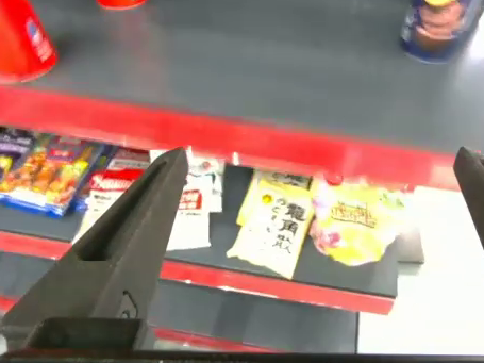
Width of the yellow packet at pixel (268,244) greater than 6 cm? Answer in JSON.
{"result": true}

